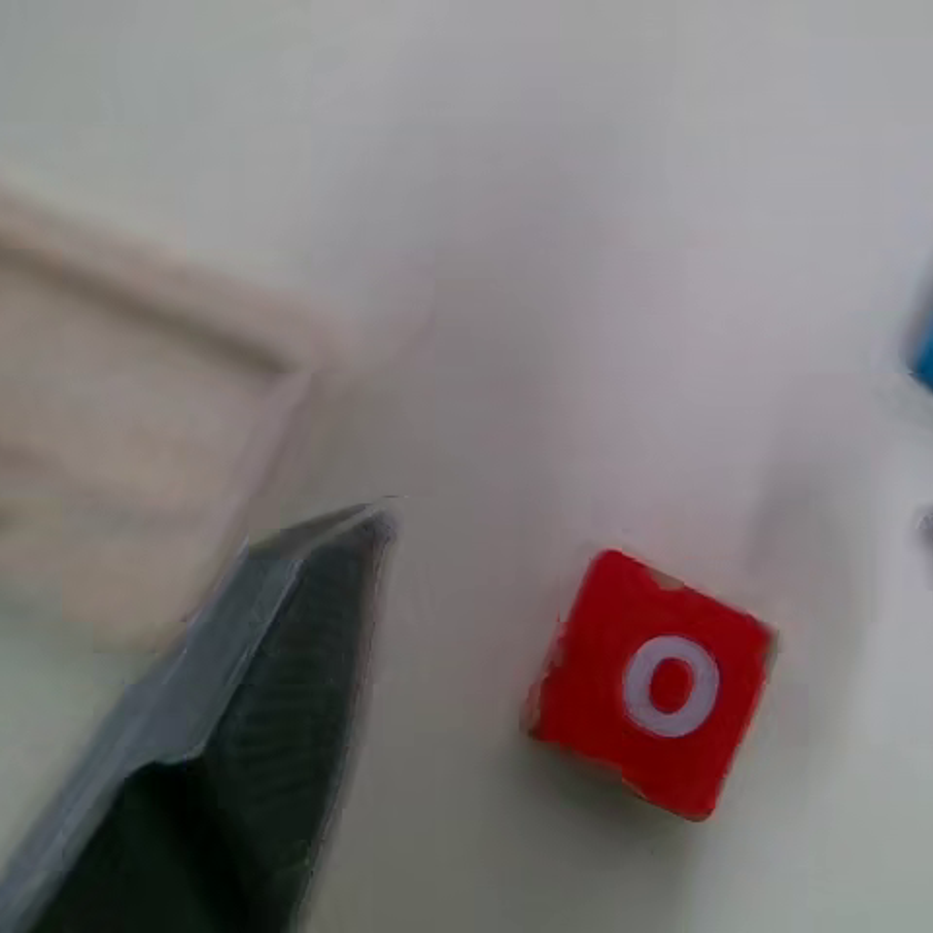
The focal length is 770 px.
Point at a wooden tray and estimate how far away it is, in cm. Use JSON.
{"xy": [125, 389], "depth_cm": 13.1}
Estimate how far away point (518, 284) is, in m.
0.144
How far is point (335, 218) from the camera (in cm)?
14.3
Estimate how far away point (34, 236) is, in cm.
13.7
